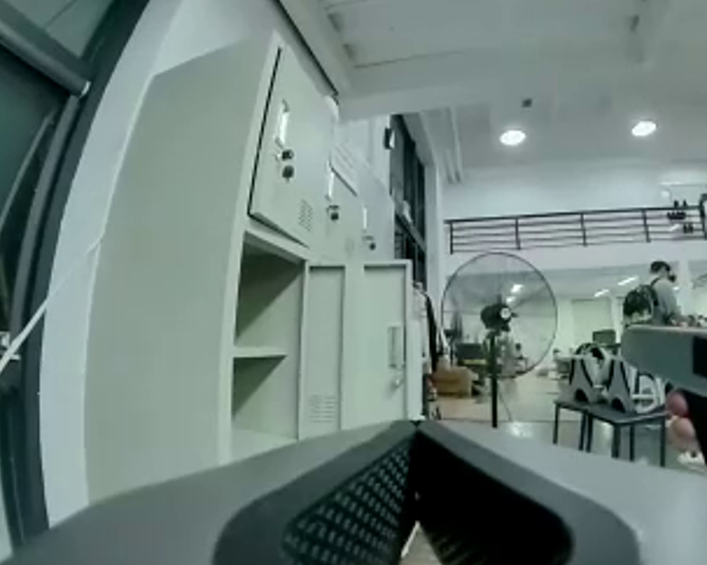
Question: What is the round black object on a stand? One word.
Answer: Fan

Question: 9 centimetres: is the point at (694, 400) farther than that from the camera?
Answer: yes

Question: Quick one: the point at (99, 201) or the point at (246, 150), which is farther out from the camera?
Answer: the point at (99, 201)

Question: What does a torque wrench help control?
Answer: How tightly a bolt is turned

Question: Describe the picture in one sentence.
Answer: A wide-angle view of an indoor space shows pale metal storage units on the left, with some open compartments, and a person, stools and a railing in the background.

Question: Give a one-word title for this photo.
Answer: Workspace

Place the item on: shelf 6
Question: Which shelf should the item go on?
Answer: Shelf 6

